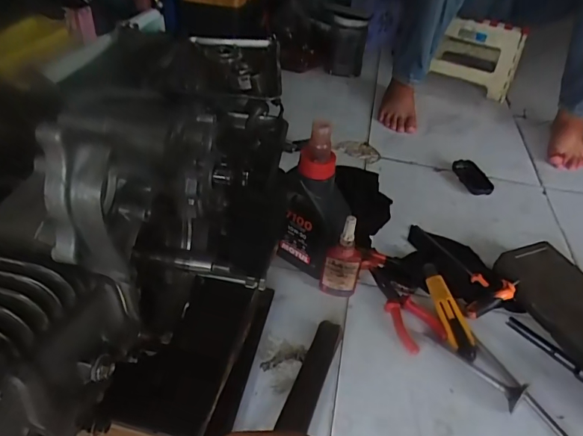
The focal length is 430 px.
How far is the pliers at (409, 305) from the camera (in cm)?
65.6
